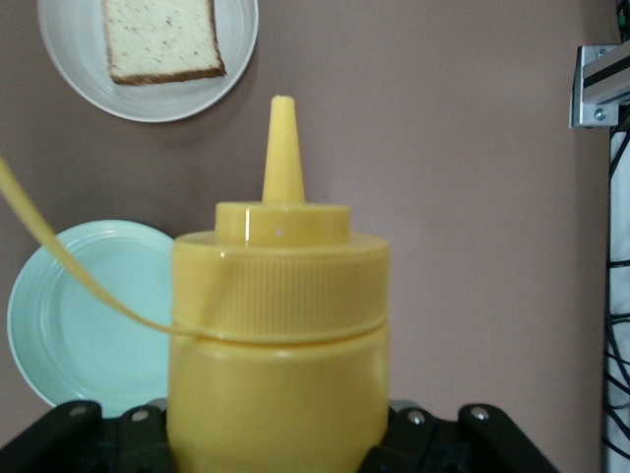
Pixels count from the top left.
Which one's further back, the point at (378,291) or the yellow mustard bottle near (278,335)? Return JSON.
Answer:
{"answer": "point at (378,291)"}
is the camera less than 10 cm away from the cap tether near (79,272)
Return JSON.
Answer:
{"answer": false}
Please compute the straight-line distance between the cap tether near (79,272) and the yellow mustard bottle near (278,335). Give it in centimetres. Return JSON.
Answer:
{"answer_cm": 36.9}
Give the 3D distance separating the point at (508,45) and the point at (83,163). Give it in centimetres. Return JSON.
Answer:
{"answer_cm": 44.9}
